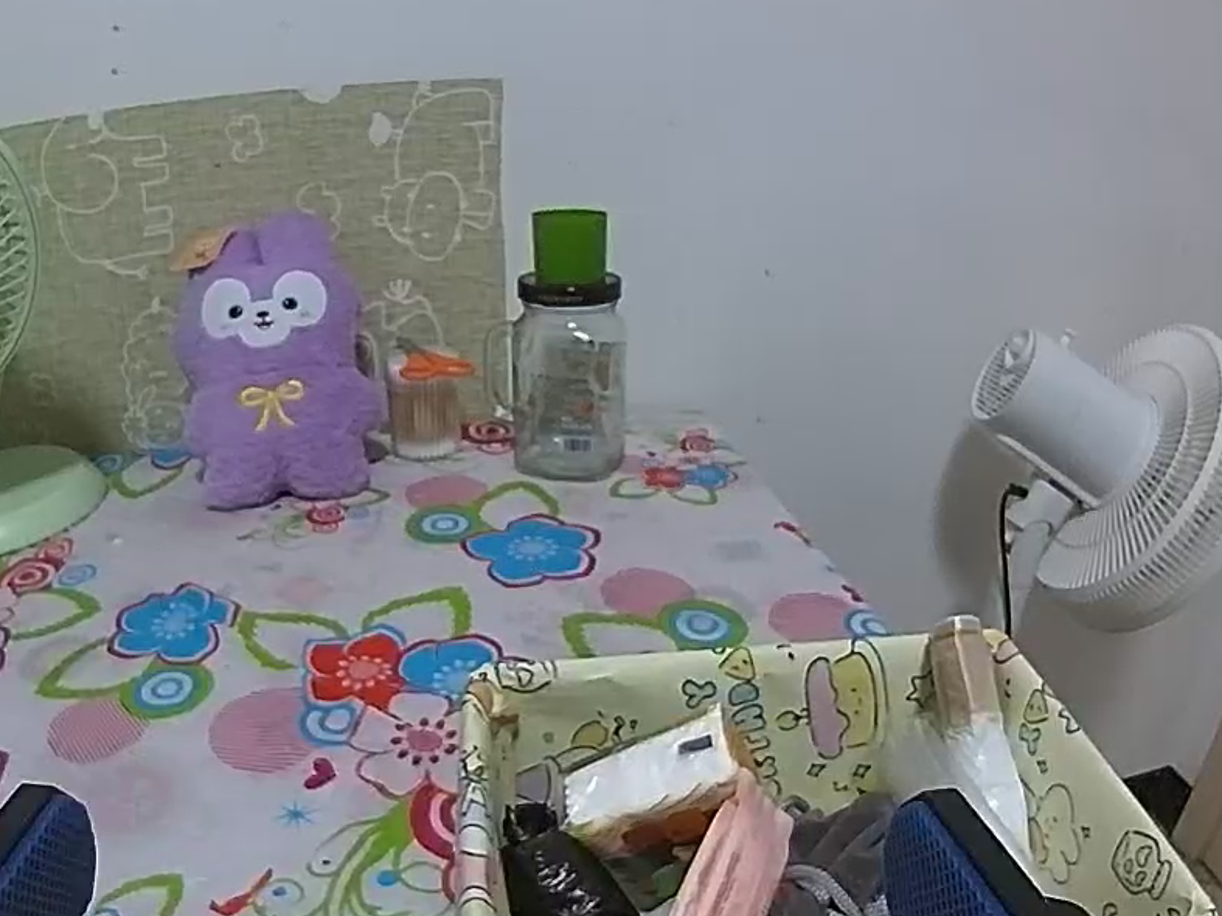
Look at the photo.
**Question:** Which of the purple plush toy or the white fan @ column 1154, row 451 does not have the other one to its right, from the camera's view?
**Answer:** The white fan.

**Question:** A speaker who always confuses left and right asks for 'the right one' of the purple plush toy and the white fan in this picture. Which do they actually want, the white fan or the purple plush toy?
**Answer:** The purple plush toy.

